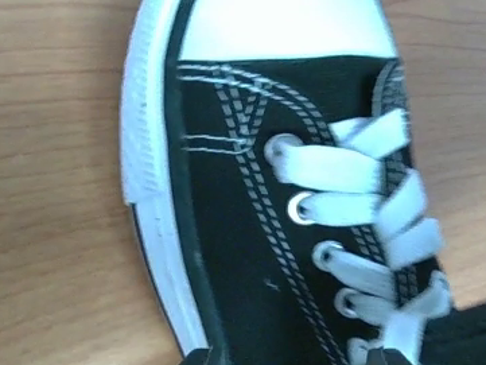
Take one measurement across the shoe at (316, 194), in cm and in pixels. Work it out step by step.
Actual size ≈ 7.6 cm
Edges: (139, 237), (415, 171)
Size in pixels = √((415 - 139)² + (237 - 171)²) = 284 px
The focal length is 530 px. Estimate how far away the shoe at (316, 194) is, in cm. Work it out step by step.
Depth = focal length · actual size / size in pixels = 530 · 7.6 / 284 = 14.2 cm
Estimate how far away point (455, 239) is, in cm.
22.5
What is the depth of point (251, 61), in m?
0.13
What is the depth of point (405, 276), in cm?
14.2
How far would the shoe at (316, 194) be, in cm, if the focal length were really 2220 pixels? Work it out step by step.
Depth = focal length · actual size / size in pixels = 2220 · 7.6 / 284 = 59.4 cm
